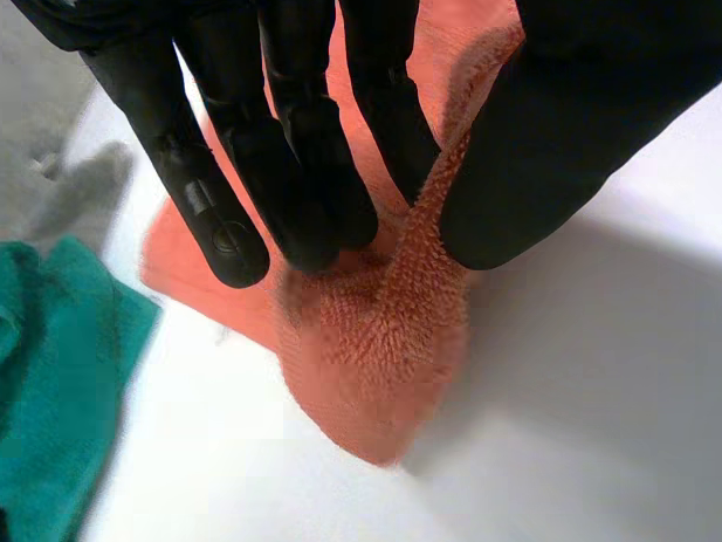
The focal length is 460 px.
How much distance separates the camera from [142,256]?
0.357m

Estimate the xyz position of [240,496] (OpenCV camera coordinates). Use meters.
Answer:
(-0.057, 0.108, 0.216)

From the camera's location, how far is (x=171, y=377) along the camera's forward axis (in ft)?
0.913

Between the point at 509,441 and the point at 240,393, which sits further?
the point at 240,393

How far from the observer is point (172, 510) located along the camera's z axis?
0.786ft

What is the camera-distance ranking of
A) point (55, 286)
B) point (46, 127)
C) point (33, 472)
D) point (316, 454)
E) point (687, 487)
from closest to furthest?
point (687, 487)
point (316, 454)
point (33, 472)
point (55, 286)
point (46, 127)

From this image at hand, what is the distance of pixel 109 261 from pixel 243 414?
24.7cm

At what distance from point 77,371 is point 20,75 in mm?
516

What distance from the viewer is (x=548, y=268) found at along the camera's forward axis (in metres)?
0.178

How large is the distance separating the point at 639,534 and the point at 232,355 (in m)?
0.196

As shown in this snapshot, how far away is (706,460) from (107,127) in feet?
2.038

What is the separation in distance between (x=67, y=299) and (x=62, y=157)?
40.6 cm

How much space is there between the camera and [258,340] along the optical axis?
24.2 cm

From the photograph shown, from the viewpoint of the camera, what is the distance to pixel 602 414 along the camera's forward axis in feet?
0.507

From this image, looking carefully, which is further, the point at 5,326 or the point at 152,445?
the point at 5,326

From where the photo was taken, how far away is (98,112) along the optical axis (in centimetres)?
60.4

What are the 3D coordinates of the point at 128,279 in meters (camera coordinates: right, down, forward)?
(-0.187, 0.007, 0.367)

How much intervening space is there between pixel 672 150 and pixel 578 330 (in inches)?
3.01

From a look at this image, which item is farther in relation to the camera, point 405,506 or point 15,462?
point 15,462

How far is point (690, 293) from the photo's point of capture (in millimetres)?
153

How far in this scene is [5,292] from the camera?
328mm

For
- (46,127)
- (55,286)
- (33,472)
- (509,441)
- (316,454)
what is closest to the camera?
(509,441)

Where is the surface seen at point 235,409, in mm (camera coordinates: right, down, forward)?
(-65, 72, 237)
